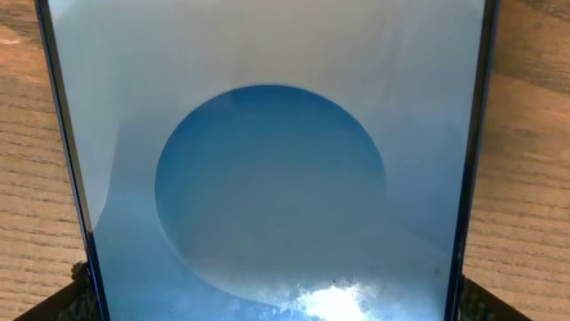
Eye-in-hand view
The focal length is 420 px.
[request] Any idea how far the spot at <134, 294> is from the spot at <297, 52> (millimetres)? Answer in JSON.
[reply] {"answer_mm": 58}
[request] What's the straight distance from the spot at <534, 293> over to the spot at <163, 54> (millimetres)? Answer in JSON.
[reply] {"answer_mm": 118}
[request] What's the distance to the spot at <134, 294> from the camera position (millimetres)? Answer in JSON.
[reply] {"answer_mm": 86}
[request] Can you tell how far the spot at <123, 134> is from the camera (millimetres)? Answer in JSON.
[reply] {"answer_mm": 74}
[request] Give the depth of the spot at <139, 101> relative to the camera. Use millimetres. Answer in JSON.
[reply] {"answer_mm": 72}
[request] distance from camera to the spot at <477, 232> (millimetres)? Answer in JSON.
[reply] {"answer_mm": 113}
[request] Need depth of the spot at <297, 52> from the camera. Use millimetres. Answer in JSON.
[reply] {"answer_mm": 69}
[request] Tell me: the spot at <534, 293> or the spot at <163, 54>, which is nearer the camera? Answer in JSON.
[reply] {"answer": "spot at <163, 54>"}
